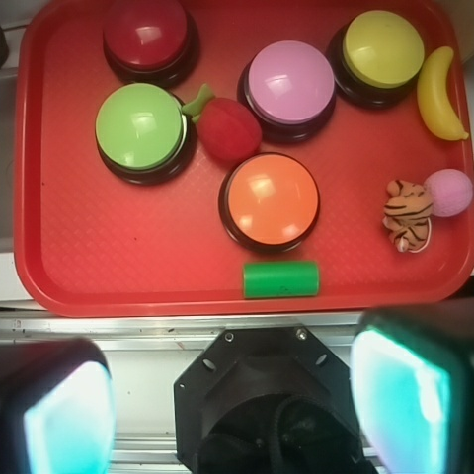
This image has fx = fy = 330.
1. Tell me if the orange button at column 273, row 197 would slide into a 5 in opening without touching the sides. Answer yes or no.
yes
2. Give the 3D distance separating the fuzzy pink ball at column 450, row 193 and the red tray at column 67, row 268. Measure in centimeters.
about 34 cm
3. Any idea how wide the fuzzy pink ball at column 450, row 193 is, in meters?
about 0.04 m
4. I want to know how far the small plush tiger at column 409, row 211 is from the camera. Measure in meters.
about 0.25 m
